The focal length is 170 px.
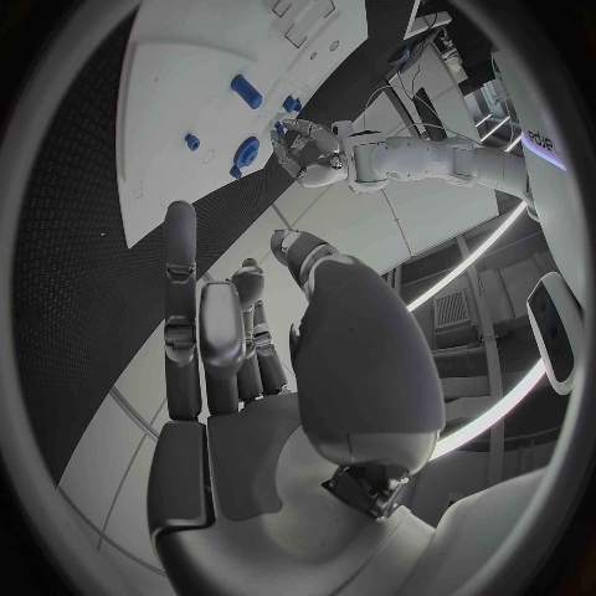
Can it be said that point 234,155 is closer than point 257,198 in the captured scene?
Yes

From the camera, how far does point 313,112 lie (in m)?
0.387

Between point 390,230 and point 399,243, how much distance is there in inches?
5.69

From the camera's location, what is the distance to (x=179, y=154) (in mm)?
149

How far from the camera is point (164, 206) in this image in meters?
0.199

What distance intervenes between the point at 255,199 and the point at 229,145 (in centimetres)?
51.5

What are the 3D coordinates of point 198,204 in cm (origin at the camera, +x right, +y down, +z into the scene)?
(-21.3, -16.6, 31.4)

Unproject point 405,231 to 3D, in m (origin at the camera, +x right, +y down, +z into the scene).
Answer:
(1.099, -0.517, 1.373)

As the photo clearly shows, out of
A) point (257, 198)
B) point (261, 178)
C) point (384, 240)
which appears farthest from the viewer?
point (384, 240)

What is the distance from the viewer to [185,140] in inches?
5.55

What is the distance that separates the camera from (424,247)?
1.286 m

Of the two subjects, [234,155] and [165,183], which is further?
[234,155]

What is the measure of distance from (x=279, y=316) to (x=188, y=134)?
3.707ft

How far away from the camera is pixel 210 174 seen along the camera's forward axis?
0.834 feet

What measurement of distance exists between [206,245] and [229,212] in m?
0.131

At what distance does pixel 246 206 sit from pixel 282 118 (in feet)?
1.426

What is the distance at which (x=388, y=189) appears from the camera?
1323mm

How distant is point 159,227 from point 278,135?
28.0 cm

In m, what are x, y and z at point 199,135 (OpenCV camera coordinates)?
(-0.121, -0.166, 0.155)

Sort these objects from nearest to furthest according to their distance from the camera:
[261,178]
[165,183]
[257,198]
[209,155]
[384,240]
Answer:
1. [165,183]
2. [209,155]
3. [261,178]
4. [257,198]
5. [384,240]

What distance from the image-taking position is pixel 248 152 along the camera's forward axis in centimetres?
27.9

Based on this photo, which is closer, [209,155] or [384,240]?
[209,155]

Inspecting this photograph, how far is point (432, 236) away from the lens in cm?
122.1
